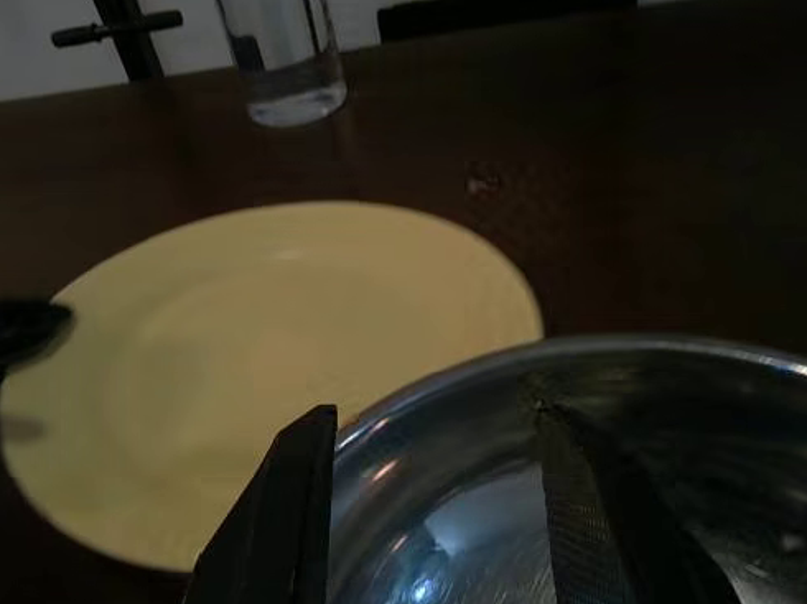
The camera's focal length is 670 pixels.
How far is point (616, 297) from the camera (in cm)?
26.4
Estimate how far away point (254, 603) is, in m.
0.066
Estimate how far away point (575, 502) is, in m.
0.088
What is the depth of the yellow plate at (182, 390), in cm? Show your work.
Real size ~ 20.3 cm
Edges: (27, 494), (441, 219)
Apparent size = sqrt((441 - 27)**2 + (494 - 219)**2) = 497 px
Distance from the camera = focal length * real size / apparent size = 670 * 20.3 / 497 = 27.4 cm
